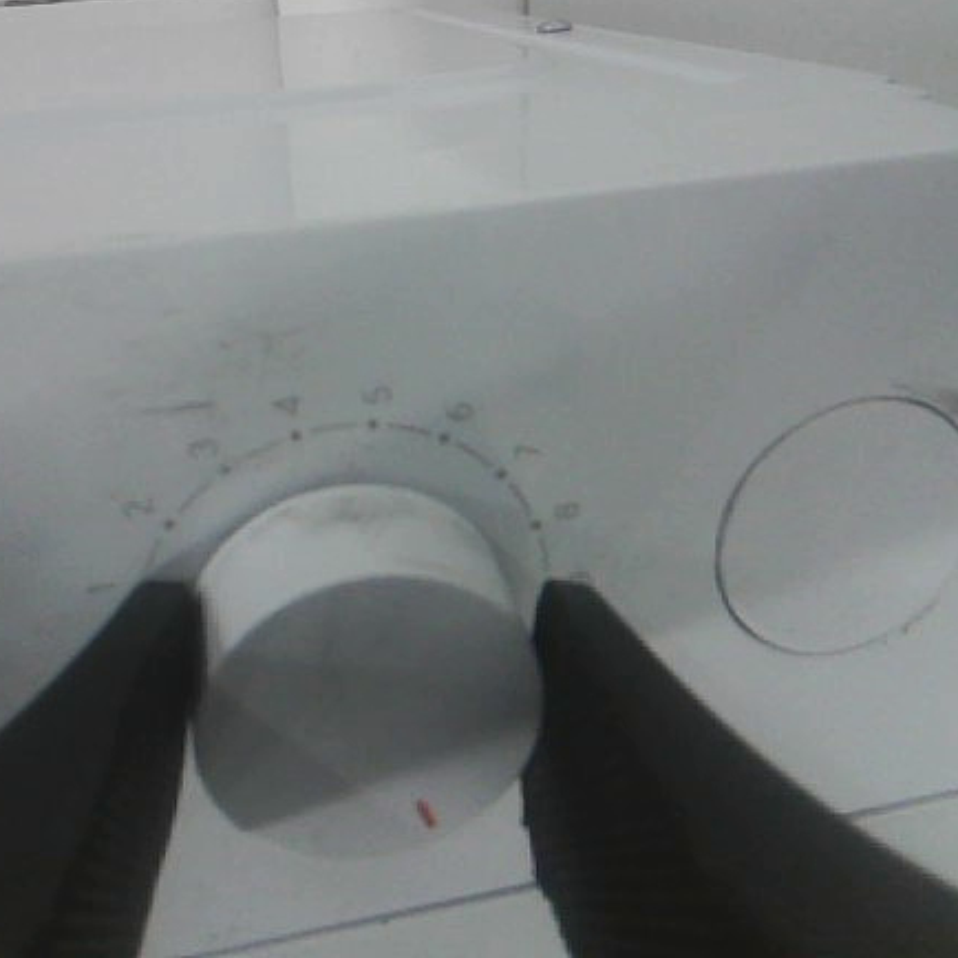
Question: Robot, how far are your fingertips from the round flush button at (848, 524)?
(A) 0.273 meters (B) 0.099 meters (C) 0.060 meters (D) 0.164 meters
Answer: C

